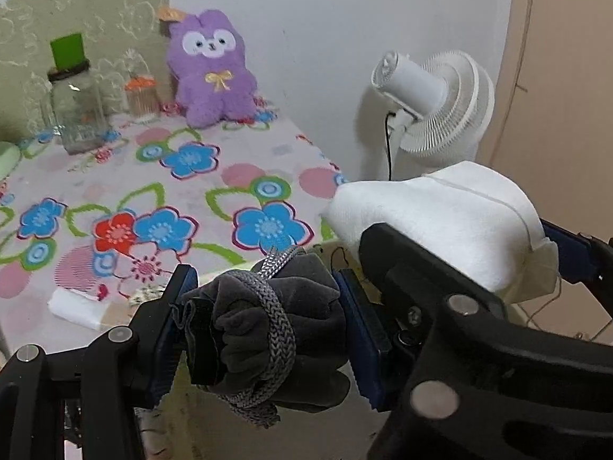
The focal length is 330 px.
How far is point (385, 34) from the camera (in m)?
0.712
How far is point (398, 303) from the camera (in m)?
0.070
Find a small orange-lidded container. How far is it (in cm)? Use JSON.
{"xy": [141, 95], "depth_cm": 52.1}
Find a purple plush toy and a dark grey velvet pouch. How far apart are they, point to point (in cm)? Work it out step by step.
Purple plush toy: at (213, 71), depth: about 50.3 cm
Dark grey velvet pouch: at (259, 327), depth: about 8.0 cm
Gap across the image: about 24.1 cm
Depth gap = 50.3 - 8.0 = 42.3 cm
Straight-line distance = sqrt(gap across the image^2 + depth gap^2) = sqrt(24.1^2 + 42.3^2) = 48.7 cm
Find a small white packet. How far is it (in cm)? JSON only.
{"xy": [77, 306], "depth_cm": 23.5}
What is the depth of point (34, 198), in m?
0.383
